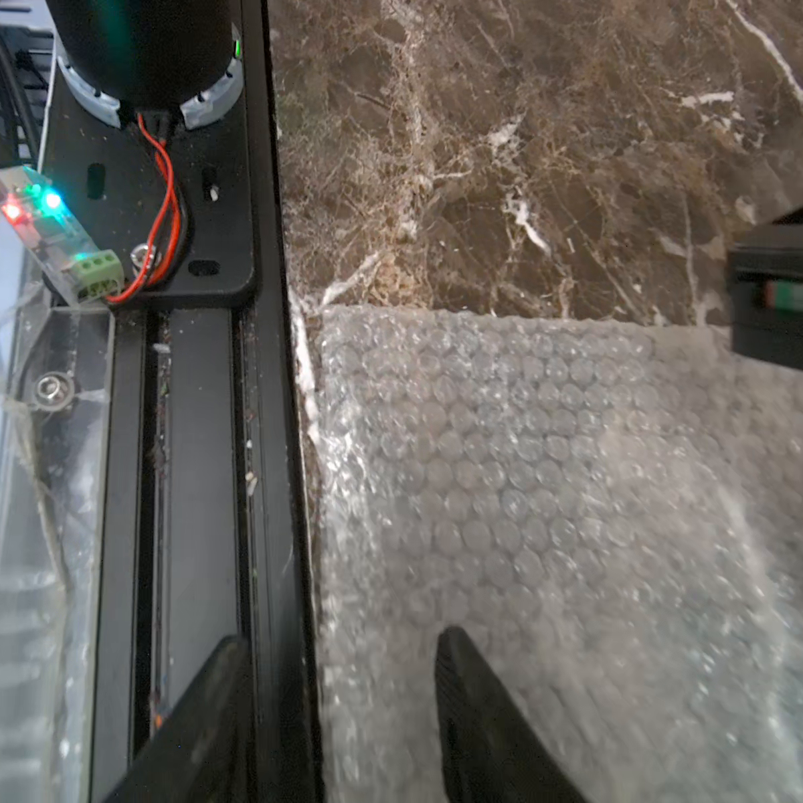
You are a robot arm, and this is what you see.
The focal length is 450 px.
Question: How far must the end effector move forward until its tips are level with the bubble wrap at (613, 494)?
A. 72 mm B. 157 mm C. 33 mm
Answer: A. 72 mm

Question: Tell me the sideways offset of the bubble wrap relative to the end effector.
A. 100 mm to the left B. 100 mm to the right
Answer: B. 100 mm to the right

